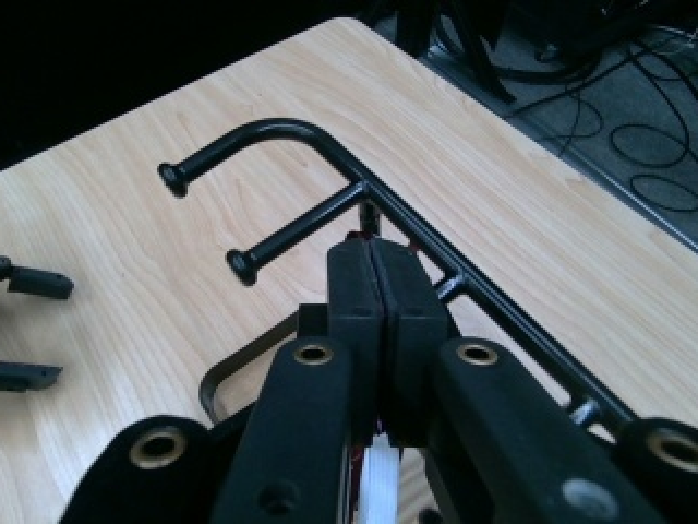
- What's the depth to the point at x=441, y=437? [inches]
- Roughly 3.0 in from the viewpoint.
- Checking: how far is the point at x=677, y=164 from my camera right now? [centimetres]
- Looks like 121.8 cm.
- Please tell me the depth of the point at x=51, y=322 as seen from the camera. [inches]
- Roughly 13.4 in.
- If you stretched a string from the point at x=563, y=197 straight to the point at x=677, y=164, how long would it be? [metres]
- Looks like 1.071 m.
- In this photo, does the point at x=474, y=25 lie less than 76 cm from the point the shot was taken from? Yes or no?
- no
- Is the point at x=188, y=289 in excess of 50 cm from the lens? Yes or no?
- no
